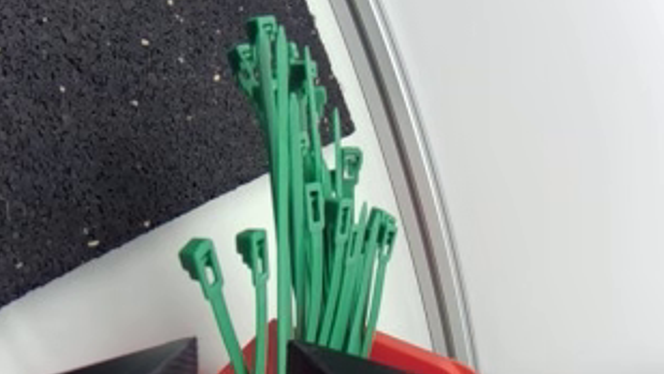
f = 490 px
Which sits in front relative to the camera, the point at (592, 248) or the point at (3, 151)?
The point at (3, 151)
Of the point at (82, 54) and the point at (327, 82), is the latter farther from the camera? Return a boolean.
True
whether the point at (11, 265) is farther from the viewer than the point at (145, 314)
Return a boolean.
False
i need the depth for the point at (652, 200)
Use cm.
41.2 cm
